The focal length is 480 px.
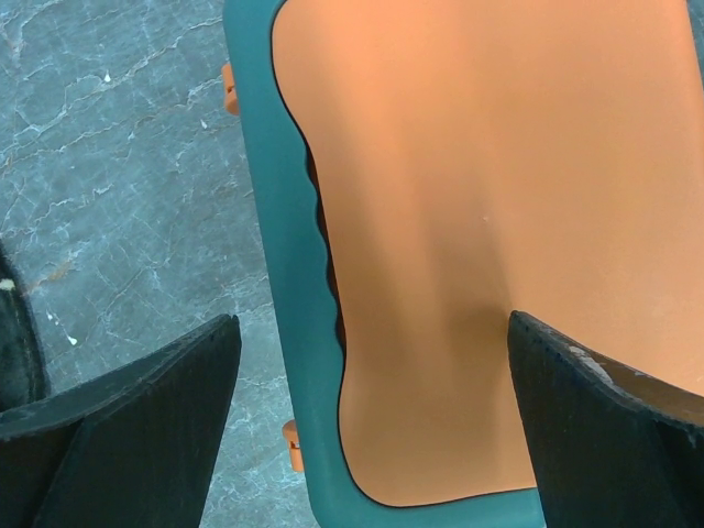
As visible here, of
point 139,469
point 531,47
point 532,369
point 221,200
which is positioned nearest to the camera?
point 139,469

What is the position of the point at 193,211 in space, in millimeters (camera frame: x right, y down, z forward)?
(-108, -36, 331)

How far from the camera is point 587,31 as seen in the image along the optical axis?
0.475 ft

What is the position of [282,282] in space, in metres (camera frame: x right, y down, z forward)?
(-0.023, 0.006, 0.162)

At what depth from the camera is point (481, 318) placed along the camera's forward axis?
0.493 feet

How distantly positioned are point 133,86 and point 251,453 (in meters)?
0.27

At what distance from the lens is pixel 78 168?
34.5 cm

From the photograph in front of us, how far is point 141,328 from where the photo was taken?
0.34 meters

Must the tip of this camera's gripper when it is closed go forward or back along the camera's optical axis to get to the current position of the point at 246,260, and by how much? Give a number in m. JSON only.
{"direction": "forward", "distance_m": 0.176}

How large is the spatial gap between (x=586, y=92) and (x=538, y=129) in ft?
0.06

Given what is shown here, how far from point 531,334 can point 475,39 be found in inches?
3.75

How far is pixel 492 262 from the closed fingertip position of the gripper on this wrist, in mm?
43

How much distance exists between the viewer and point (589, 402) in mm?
89

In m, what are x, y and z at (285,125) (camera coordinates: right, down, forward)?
(-0.022, -0.046, 0.161)

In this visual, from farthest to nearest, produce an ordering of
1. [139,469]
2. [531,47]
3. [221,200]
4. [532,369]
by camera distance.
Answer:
[221,200] → [531,47] → [532,369] → [139,469]

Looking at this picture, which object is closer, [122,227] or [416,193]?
[416,193]

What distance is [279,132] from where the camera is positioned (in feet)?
0.53

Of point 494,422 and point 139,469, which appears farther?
point 494,422

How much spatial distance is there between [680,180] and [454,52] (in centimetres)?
8.1

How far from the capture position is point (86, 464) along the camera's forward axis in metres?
0.07

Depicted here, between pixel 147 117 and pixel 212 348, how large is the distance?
0.873ft

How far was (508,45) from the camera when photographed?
14.9cm

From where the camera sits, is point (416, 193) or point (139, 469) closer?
point (139, 469)

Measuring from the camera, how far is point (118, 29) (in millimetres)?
341

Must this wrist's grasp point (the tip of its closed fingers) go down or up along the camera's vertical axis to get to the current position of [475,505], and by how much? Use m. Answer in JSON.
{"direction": "down", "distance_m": 0.059}

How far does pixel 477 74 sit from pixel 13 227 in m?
0.35

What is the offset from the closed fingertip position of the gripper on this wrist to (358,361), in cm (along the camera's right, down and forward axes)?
(-0.4, 1.3, 0.8)
